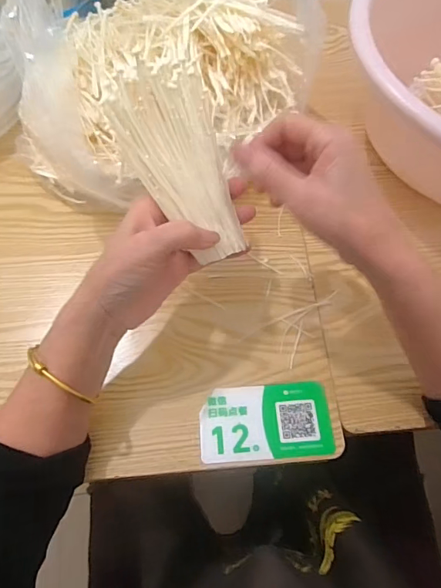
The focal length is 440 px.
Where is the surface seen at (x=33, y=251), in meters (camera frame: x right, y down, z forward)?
(-0.188, -0.043, 0.441)

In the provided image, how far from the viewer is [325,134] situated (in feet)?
0.919

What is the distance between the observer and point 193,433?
1.182ft

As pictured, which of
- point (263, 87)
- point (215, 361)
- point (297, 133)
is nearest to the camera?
point (297, 133)

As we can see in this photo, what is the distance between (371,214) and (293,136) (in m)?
0.077

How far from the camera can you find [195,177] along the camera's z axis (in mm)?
319

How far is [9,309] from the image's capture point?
0.413m

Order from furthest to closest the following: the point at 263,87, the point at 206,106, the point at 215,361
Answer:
the point at 263,87, the point at 215,361, the point at 206,106

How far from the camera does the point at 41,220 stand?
45.7 centimetres

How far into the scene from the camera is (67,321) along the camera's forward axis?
0.299m

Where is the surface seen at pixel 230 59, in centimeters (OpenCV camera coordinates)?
(0.9, -23.0, 42.9)

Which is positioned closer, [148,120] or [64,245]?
[148,120]

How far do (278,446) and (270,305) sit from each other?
12.7 centimetres

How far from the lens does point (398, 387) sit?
383mm

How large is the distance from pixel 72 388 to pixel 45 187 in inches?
10.17

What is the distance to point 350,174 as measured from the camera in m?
0.272

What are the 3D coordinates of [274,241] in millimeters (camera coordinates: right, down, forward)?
(55, -54, 447)

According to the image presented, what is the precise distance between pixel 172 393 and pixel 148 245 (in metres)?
0.144

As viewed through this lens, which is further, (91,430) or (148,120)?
(91,430)

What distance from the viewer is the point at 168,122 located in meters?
0.308

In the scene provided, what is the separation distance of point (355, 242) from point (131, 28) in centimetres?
33.6

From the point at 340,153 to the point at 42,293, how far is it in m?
0.299

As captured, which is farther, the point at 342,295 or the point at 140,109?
the point at 342,295
